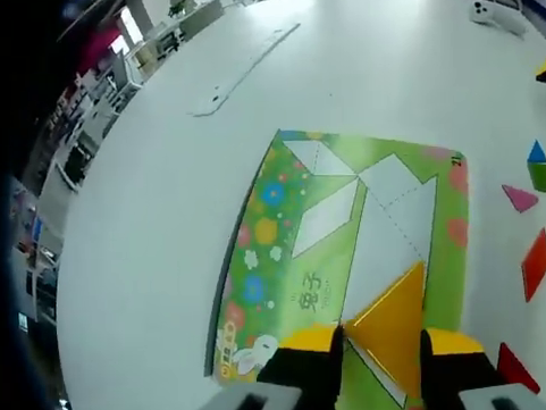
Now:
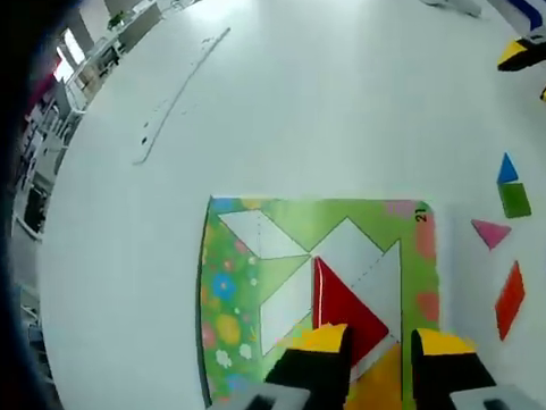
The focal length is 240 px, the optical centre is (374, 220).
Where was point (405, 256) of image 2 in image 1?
[440, 189]
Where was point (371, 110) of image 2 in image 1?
[422, 93]
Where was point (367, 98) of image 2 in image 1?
[419, 85]
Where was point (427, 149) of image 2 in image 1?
[467, 126]
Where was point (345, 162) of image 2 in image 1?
[397, 126]
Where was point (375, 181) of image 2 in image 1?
[420, 141]
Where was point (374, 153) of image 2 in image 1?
[421, 123]
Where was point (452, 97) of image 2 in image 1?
[492, 93]
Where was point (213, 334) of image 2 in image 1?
[250, 234]
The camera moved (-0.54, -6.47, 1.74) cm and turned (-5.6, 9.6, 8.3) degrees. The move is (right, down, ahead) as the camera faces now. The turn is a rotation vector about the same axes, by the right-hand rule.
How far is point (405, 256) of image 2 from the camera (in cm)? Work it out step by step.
Match in image 1: (440, 189)
Lens distortion: small
Without the rotation = (440, 189) rotated by (5.6, -9.6, -8.3) degrees = (392, 160)
Shift in y = 160 - 256 = -96 px
Pixels from centre = 160 - 220 = -60 px
Depth = (focal length * move down - pixels from centre * move ahead) / shift = (240 * (-6.47) - (-60) * 1.74) / (-96) = (-1552.8 - (-104.4)) / (-96) = -1448.4 / (-96) = 15.1 cm
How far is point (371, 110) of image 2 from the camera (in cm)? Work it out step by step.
Match in image 1: (422, 93)
Lens distortion: too large to triangulate
Depth by eye ≈ 21.1 cm
